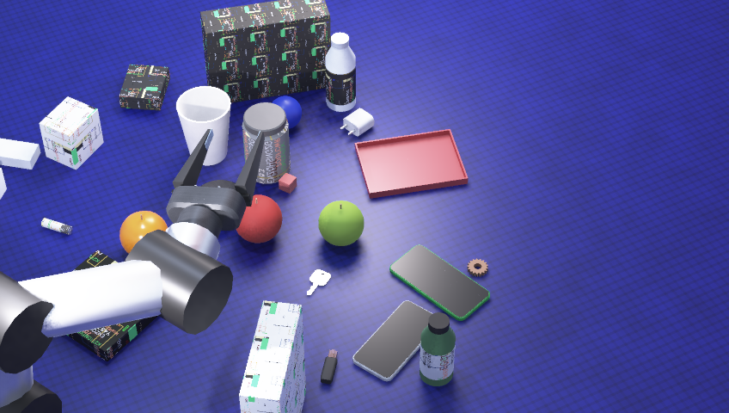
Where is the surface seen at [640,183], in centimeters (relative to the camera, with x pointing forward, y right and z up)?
(247.8, 45.7, 3.8)

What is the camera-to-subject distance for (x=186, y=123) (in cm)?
243.5

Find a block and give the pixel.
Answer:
[287,182]

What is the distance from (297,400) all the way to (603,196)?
0.664 meters

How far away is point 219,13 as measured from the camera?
253.1cm

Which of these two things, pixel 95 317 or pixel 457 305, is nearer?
pixel 95 317

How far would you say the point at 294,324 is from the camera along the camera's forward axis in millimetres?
2019

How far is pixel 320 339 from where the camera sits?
2.251 m

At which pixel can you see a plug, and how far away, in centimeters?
[358,122], 254.5 centimeters

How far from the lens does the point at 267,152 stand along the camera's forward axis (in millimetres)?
2420

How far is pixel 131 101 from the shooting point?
2.595 m

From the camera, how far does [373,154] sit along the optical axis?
2.523 m

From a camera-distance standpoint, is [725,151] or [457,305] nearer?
[457,305]

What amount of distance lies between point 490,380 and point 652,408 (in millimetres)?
237

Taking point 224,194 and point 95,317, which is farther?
point 224,194

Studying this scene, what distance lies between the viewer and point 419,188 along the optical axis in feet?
8.080

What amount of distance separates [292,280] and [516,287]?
1.139 ft

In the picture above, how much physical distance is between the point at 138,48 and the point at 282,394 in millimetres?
981

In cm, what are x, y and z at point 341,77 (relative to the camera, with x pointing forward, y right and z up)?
(254.3, -3.9, 22.0)
